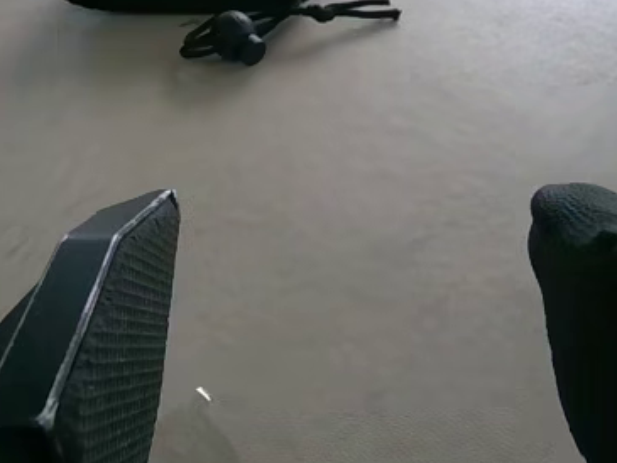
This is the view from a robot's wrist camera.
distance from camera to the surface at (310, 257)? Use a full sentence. The z-distance from the camera to the surface at (310, 257) is 0.173 metres.
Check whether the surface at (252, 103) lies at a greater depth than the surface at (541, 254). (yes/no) yes
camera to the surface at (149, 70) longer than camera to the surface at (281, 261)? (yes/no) yes
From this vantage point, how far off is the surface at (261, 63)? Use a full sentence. The photo places the surface at (261, 63) at a depth of 0.234 metres.
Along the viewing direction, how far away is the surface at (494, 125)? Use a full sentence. The depth of the surface at (494, 125) is 0.202 metres.
